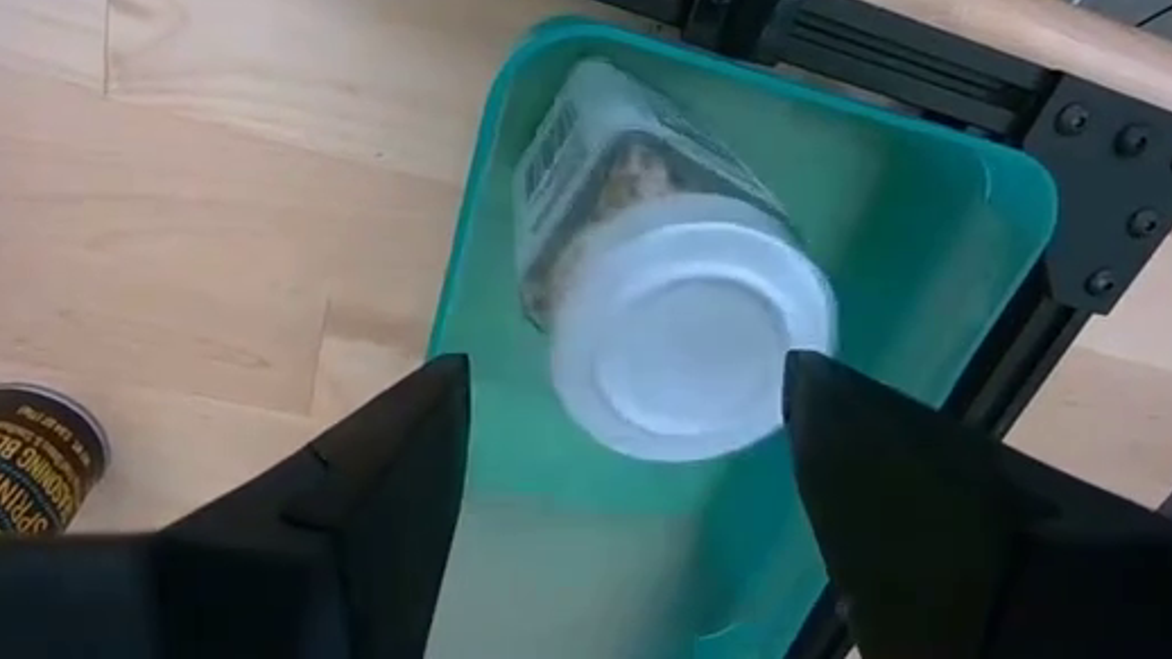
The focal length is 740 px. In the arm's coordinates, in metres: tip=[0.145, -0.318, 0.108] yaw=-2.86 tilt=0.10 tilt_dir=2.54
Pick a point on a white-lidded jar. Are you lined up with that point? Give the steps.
White-lidded jar: pixel (679, 334)
Where the gripper would land: (625, 355)
Offset right in the image: about 0.008 m
Offset up in the image: about 0.003 m
Image right, in the arm's axes = (cos(yaw), sin(yaw)) = (cos(-2.86), sin(-2.86)) = (-0.961, -0.278)
Image up, in the arm's axes = (-sin(yaw), cos(yaw)) = (0.278, -0.961)
Move = offset right * image right + offset up * image up = 0.008 * (-0.961, -0.278) + 0.003 * (0.278, -0.961) = (-0.007, -0.005) m
Goal = tip + move = (0.145, -0.318) + (-0.007, -0.005) = (0.138, -0.323) m
Distance to move = sqrt((-0.007)^2 + (-0.005)^2) = 0.009 m
Lined up (within 0.02 m)? 0.009 < 0.02, so yes
